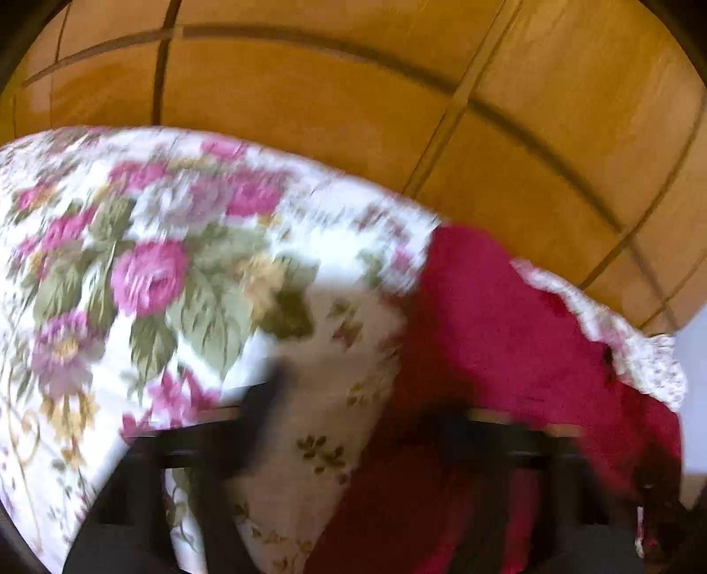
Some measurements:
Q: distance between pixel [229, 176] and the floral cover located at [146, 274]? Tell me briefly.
Approximately 11.7 centimetres.
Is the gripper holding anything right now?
The gripper's fingers look open and don't appear to be holding anything, though they are blurry.
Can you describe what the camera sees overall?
A white fabric printed with pink flowers and green leaves covers a surface, and a crumpled dark red cloth lies on it at the right. Behind them is an orange-brown surface divided into panels by darker lines. The dark, blurry gripper fingers show at the bottom.
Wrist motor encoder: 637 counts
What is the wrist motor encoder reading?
The wrist motor encoder reads 637 counts.
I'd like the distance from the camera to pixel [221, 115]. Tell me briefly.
Estimated at 26.7 centimetres.
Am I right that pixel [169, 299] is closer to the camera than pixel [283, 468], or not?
No
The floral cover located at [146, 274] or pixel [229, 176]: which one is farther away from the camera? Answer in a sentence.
Pixel [229, 176] is the farther one.
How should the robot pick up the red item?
Pinch a raised fold of the red cloth gently and lift slowly, taking care not to catch the fabric underneath.
